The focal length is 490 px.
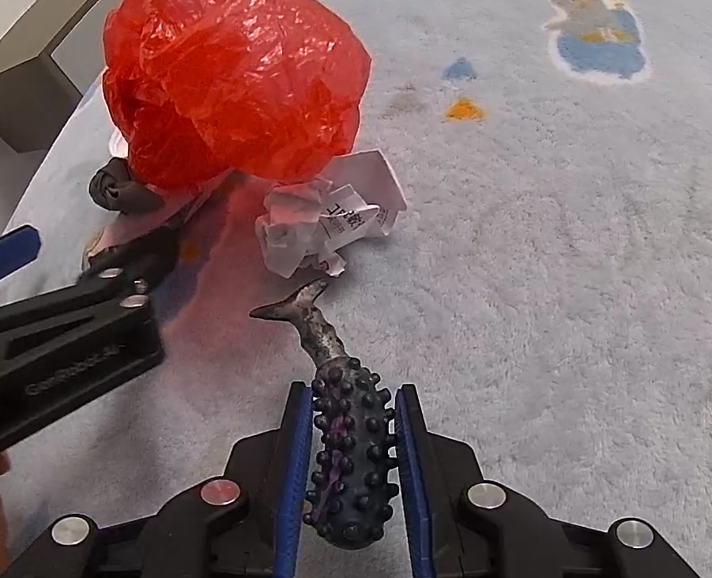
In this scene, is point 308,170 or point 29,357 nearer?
point 29,357

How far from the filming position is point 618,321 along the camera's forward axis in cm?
14.4

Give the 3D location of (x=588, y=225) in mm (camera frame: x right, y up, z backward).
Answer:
(84, 23, -161)

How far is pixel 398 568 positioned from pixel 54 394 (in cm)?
10.8

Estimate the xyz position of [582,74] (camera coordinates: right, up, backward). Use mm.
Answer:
(106, 100, -194)

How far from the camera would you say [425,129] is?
0.654 feet

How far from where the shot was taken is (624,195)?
0.534 ft

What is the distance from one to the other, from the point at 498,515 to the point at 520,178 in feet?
0.453

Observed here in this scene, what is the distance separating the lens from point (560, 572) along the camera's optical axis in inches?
2.30

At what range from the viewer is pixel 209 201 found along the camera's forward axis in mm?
212

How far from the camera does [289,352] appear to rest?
168 mm

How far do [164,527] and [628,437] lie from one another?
0.423 ft

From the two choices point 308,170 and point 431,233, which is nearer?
point 308,170

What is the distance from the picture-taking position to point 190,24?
113mm

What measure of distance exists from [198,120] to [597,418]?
5.71 inches

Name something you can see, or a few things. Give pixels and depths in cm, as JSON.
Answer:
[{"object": "pale blue rug", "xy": [626, 266], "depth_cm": 15.1}]

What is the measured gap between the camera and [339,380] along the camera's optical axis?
123mm

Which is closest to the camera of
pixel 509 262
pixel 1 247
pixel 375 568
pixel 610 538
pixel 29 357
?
pixel 610 538
